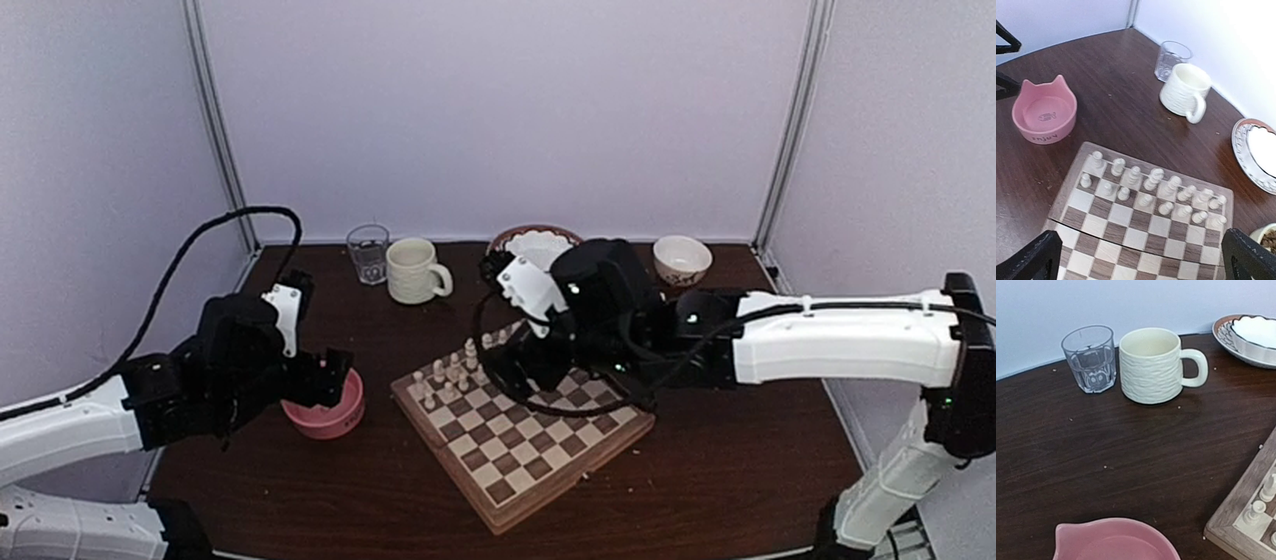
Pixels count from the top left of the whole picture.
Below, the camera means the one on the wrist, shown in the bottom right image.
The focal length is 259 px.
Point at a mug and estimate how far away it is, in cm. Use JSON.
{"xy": [1150, 366], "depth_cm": 33.5}
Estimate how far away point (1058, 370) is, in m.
0.465
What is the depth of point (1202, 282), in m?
0.446
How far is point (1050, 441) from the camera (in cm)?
35.9
